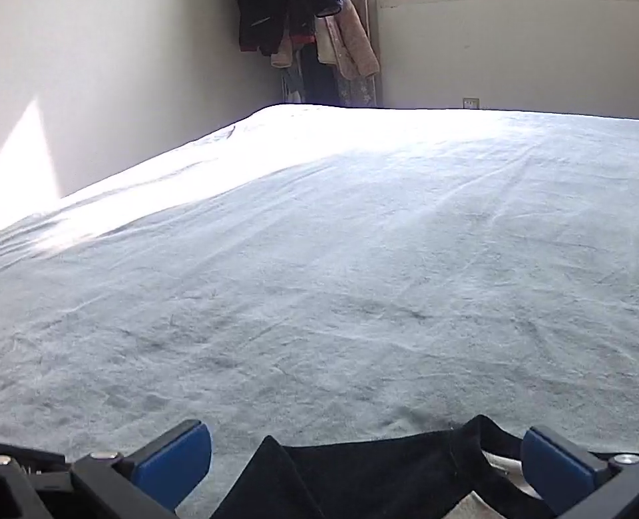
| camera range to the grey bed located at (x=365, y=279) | 19.3 in |
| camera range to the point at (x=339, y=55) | 92.1 in |
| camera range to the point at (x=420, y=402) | 12.4 in |
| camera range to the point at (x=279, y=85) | 104.3 in |
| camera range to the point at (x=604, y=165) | 29.4 in |
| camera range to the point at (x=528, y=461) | 4.5 in |
